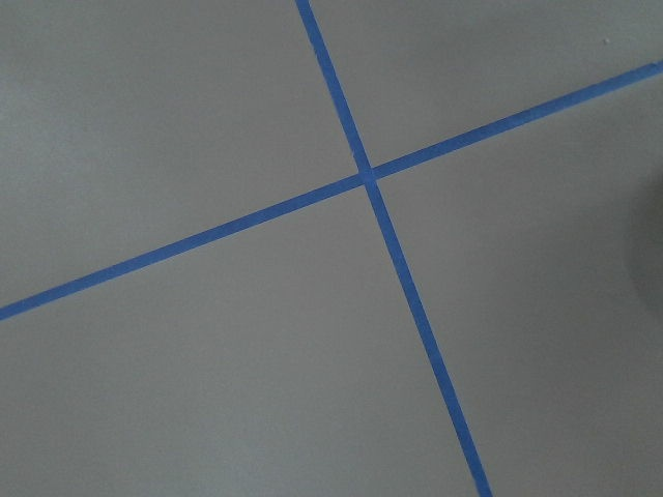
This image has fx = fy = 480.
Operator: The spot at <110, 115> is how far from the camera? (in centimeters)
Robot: 39.2
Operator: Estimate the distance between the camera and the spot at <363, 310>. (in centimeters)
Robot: 38.1
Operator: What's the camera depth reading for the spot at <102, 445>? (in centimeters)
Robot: 39.5
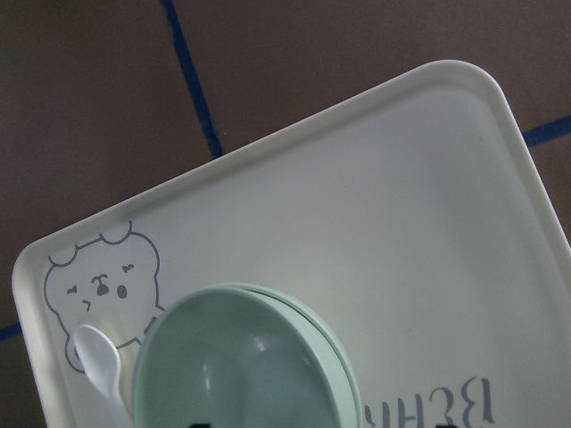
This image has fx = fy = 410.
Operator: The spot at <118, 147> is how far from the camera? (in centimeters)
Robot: 32.1
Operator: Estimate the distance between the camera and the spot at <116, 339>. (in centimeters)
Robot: 31.4
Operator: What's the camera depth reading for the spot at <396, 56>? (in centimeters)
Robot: 26.0
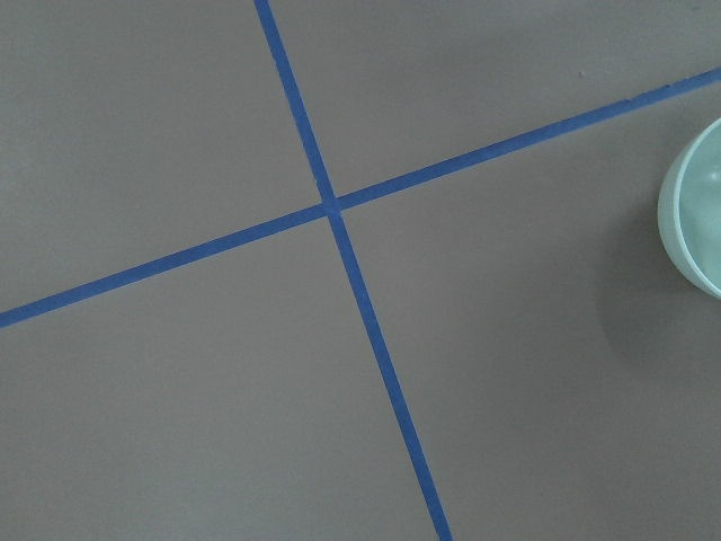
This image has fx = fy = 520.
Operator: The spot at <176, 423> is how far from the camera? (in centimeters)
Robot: 37.7
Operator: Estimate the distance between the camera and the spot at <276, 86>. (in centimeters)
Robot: 38.0
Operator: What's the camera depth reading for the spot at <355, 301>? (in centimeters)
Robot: 38.2
